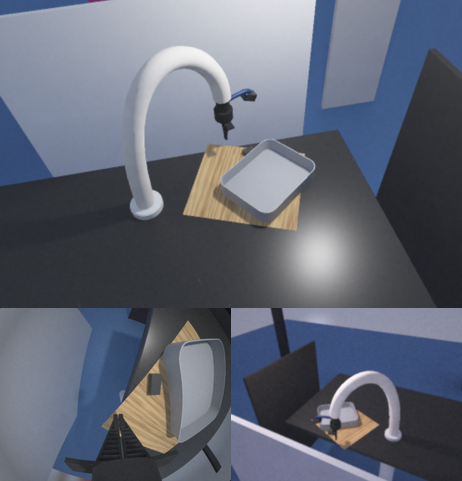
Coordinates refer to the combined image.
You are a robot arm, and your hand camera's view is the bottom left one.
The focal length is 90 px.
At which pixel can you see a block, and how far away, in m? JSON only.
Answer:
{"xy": [154, 384], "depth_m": 0.138}

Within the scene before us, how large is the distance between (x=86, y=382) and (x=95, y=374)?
14.2 centimetres

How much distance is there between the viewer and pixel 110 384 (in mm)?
999

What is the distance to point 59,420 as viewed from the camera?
1.926 feet

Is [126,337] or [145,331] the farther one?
[126,337]

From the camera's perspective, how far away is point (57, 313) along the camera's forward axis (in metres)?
0.218

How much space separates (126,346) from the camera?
846mm

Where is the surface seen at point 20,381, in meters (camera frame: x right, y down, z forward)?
(-0.322, -0.049, 0.178)

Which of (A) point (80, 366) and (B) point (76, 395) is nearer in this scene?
(A) point (80, 366)

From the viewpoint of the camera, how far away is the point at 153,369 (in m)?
0.142

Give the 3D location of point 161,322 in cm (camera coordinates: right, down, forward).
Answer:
(8.4, -13.1, 10.8)

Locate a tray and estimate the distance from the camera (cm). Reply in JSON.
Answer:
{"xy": [194, 384], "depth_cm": 15.0}

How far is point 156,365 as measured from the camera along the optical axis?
139mm

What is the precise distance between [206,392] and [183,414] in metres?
0.101

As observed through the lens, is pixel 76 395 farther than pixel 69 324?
Yes

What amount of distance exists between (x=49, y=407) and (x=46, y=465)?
17.02 inches

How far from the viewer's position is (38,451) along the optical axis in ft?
0.960

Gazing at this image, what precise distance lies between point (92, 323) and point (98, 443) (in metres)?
1.754

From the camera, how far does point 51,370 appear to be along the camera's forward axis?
14.54 inches
